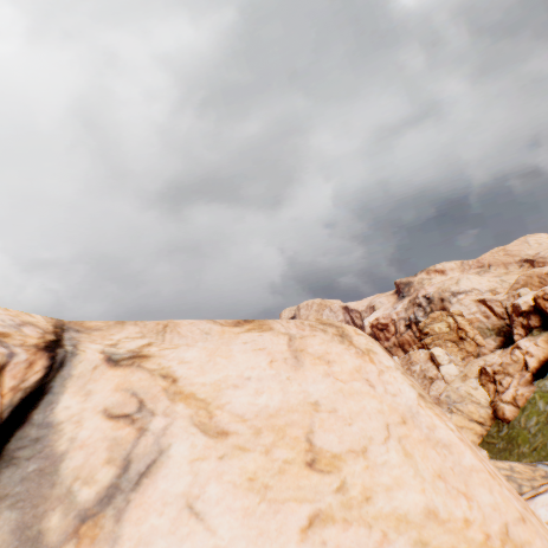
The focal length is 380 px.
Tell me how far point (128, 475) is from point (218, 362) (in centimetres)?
232

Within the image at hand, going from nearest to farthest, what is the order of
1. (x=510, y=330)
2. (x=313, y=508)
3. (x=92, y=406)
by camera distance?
(x=313, y=508) < (x=92, y=406) < (x=510, y=330)

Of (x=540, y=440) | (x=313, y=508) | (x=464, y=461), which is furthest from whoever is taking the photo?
(x=540, y=440)

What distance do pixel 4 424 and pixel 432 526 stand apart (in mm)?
5576

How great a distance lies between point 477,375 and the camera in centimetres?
4221

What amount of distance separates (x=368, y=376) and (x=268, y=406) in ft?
8.51

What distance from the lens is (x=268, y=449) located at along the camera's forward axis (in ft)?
18.3

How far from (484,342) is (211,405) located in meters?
49.1

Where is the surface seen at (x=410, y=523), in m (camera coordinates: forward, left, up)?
(5.23, -1.75, -3.20)

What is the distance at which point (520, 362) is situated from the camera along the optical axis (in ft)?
126

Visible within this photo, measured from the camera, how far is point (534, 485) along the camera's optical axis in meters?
9.96

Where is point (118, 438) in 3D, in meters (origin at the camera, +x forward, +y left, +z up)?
(5.20, 2.05, -2.15)

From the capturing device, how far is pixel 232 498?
4.93m

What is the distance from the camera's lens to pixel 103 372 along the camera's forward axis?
5932 mm

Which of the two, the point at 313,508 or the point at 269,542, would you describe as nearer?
the point at 269,542

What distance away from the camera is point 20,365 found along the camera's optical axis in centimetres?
504

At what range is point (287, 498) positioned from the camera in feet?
16.7

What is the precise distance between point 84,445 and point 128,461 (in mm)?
604

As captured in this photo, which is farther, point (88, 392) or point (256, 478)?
point (88, 392)

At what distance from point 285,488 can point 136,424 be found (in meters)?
2.17

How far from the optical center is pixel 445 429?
7049 mm

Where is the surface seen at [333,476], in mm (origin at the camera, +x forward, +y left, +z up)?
(5502, -807, -2760)
